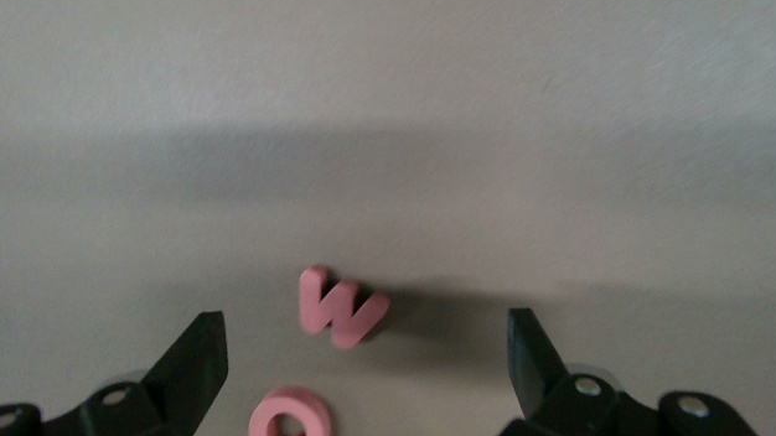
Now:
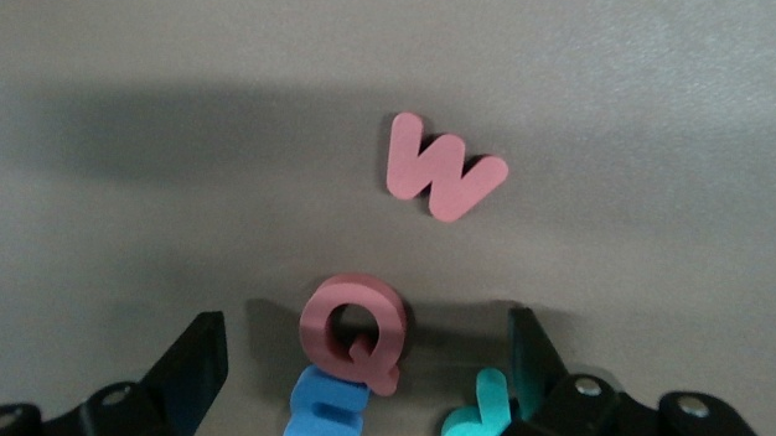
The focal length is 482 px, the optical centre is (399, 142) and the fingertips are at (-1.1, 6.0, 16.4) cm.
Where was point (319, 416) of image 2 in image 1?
out of view
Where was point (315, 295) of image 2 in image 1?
[258, 407]
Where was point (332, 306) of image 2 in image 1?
[271, 415]
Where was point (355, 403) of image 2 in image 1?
out of view
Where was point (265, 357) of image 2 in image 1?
out of view
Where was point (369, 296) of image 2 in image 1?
[297, 407]
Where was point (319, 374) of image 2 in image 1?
out of view
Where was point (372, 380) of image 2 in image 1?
out of view
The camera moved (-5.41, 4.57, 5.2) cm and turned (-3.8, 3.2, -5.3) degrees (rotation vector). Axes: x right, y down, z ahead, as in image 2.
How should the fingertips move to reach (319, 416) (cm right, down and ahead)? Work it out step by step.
Match in image 1: out of view, so can't triangulate
Depth by eye ≈ 15.2 cm
Right of the camera ≈ -2.6 cm
Down from the camera ≈ 8.8 cm
From the fingertips = (right, down, depth) - fingertips = (-2.6, 8.8, 15.2) - (-1.1, 6.0, 16.4) = (-1.5, 2.8, -1.2) cm
Between the fingers? no
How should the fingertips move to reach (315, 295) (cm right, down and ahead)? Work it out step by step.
Match in image 1: (258, 407)
Lens distortion: small
Corrected for the turn = (258, 407) rotated by (3.8, -3.2, 5.3) degrees = (211, 356)
Disparity in x = 211 - 315 = -104 px
Pixels from centre = 211 - 399 = -188 px
Depth = (focal length · move right - pixels from centre · move ahead) / disparity = (482 · (-5.41) - (-188) · 5.2) / (-104) = (-2607.62 - (-977.6)) / (-104) = -1630.02 / (-104) = 15.7 cm
Right of the camera = (x - centre x) · depth / focal length = (315 - 399) · 15.7 / 482 = -2.7 cm
Down from the camera = (y - centre y) · depth / focal length = (295 - 142) · 15.7 / 482 = 5.0 cm
From the fingertips = (right, down, depth) - fingertips = (-2.7, 5.0, 15.7) - (-1.1, 6.0, 16.4) = (-1.6, -1.0, -0.7) cm
Between the fingers? maybe
